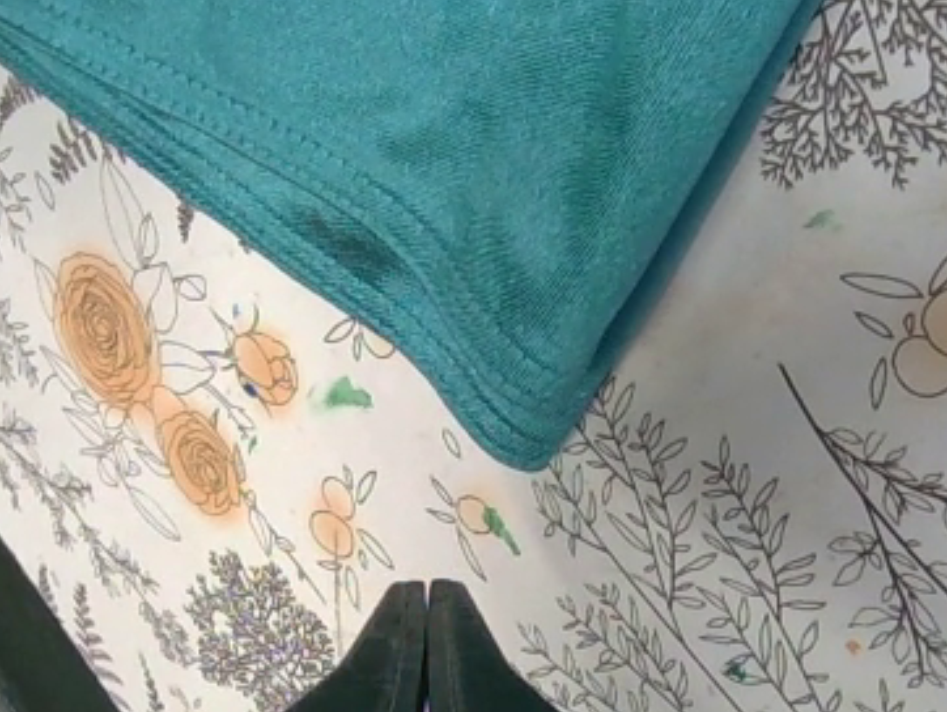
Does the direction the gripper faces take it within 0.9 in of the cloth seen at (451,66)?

No.

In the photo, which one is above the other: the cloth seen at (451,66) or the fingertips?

In the photo, the cloth seen at (451,66) is above the fingertips.

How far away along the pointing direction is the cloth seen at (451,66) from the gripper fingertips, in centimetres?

7.3 cm ahead.

